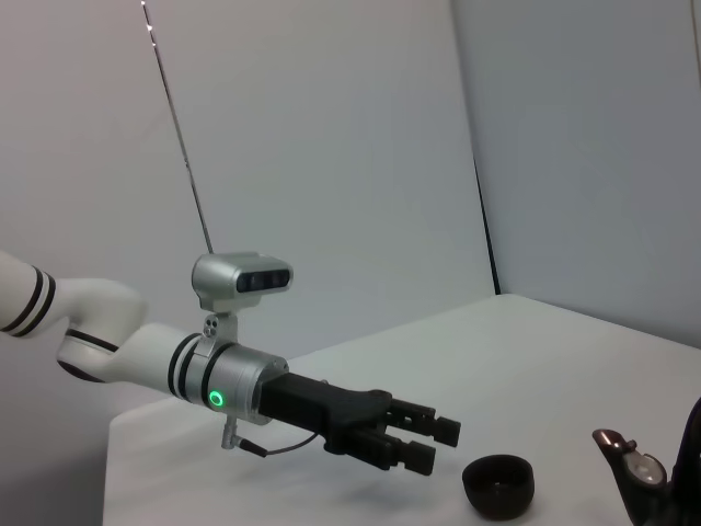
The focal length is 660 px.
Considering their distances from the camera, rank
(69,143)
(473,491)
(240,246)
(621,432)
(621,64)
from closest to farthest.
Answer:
(473,491) → (621,432) → (621,64) → (69,143) → (240,246)

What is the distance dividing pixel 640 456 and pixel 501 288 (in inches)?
26.96

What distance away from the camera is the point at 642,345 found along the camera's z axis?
727 mm

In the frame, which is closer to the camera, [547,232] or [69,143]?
[69,143]

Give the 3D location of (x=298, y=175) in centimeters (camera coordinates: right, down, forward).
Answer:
(-8.0, -11.8, 88.7)

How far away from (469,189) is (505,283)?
158 millimetres

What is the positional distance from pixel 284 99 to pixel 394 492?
529mm

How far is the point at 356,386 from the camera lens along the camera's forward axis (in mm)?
780

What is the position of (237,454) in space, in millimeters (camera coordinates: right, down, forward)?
(-121, 191, 669)

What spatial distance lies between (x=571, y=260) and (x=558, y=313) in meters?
0.08

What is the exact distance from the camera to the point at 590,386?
0.66 m

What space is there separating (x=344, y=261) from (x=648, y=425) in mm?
473

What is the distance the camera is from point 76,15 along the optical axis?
76.7 cm

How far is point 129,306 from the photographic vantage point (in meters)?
0.60

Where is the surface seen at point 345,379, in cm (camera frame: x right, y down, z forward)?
(-1.5, 14.1, 80.7)

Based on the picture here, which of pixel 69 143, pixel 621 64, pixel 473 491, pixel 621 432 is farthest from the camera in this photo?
pixel 69 143

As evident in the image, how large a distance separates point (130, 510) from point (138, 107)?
0.46 meters

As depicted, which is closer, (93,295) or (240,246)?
(93,295)

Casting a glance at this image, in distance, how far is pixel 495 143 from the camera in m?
0.93

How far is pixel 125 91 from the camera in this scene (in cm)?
79.6

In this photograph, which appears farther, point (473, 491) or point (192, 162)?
point (192, 162)

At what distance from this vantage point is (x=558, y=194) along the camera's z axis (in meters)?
0.84

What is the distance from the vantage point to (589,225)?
80.8 centimetres
